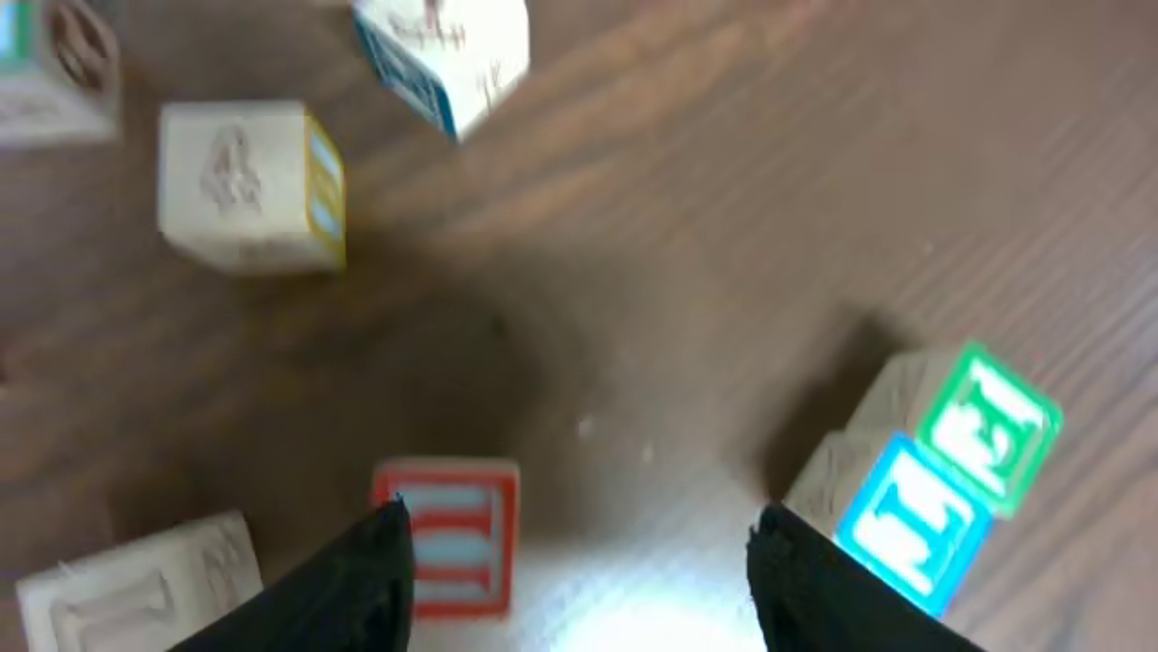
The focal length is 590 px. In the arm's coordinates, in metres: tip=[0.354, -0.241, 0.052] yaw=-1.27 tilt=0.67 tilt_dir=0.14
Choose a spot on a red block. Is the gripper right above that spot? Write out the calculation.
Red block: pixel (449, 540)
Spot straight below the gripper: (551, 502)
Error right in the picture ~ -0.023 m
Error up in the picture ~ -0.004 m
Picture right, in the arm's axes = (cos(yaw), sin(yaw)) = (cos(-1.27), sin(-1.27)) = (0.296, -0.955)
Picture up, in the arm's axes = (-sin(yaw), cos(yaw)) = (0.955, 0.296)
Move = error right * picture right + error up * picture up = -0.023 * (0.296, -0.955) + (-0.004) * (0.955, 0.296) = (-0.011, 0.021) m
New position = tip + move = (0.354, -0.241) + (-0.011, 0.021) = (0.343, -0.220) m
Length of the move = sqrt((-0.011)**2 + 0.021**2) = 0.024 m
Lined up (within 0.02 m)? 0.024 >= 0.02, so no
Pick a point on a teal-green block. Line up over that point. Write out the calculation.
Teal-green block: pixel (987, 421)
Spot straight below the gripper: (551, 502)
Error right in the picture ~ 0.100 m
Error up in the picture ~ 0.020 m
Picture right, in the arm's axes = (cos(yaw), sin(yaw)) = (cos(-1.27), sin(-1.27)) = (0.296, -0.955)
Picture up, in the arm's axes = (-sin(yaw), cos(yaw)) = (0.955, 0.296)
Move = error right * picture right + error up * picture up = 0.100 * (0.296, -0.955) + 0.020 * (0.955, 0.296) = (0.049, -0.090) m
New position = tip + move = (0.354, -0.241) + (0.049, -0.090) = (0.403, -0.331) m
Length of the move = sqrt(0.049**2 + (-0.090)**2) = 0.102 m
Lined up before moving (within 0.02 m)? 0.102 >= 0.02, so no
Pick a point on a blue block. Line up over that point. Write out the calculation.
Blue block: pixel (912, 531)
Spot straight below the gripper: (551, 502)
Error right in the picture ~ 0.079 m
Error up in the picture ~ -0.003 m
Picture right, in the arm's axes = (cos(yaw), sin(yaw)) = (cos(-1.27), sin(-1.27)) = (0.296, -0.955)
Picture up, in the arm's axes = (-sin(yaw), cos(yaw)) = (0.955, 0.296)
Move = error right * picture right + error up * picture up = 0.079 * (0.296, -0.955) + (-0.003) * (0.955, 0.296) = (0.021, -0.076) m
New position = tip + move = (0.354, -0.241) + (0.021, -0.076) = (0.375, -0.317) m
Length of the move = sqrt(0.021**2 + (-0.076)**2) = 0.079 m
Lined up before moving (within 0.02 m)? 0.079 >= 0.02, so no
